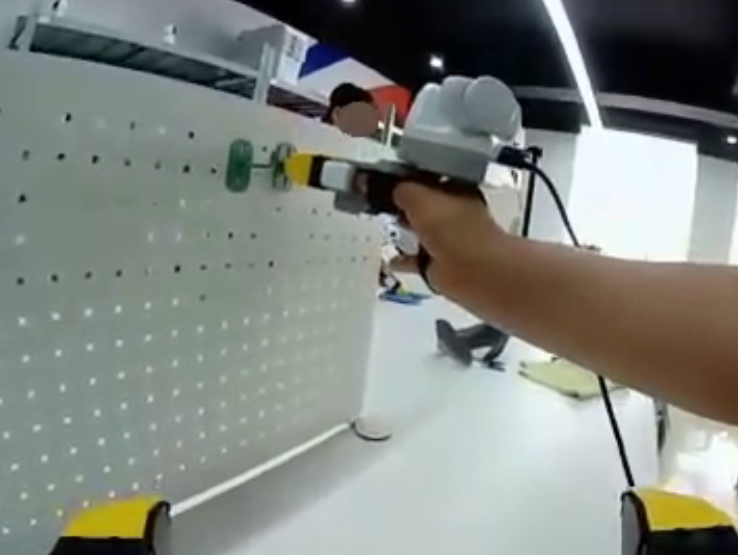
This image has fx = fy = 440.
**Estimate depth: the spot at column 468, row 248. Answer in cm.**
27.4

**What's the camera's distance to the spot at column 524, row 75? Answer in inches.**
179.9

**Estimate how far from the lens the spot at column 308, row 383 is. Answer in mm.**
487

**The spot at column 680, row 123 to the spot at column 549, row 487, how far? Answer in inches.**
224.6

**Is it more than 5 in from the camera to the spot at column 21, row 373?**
Yes.

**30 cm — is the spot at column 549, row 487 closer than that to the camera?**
No.

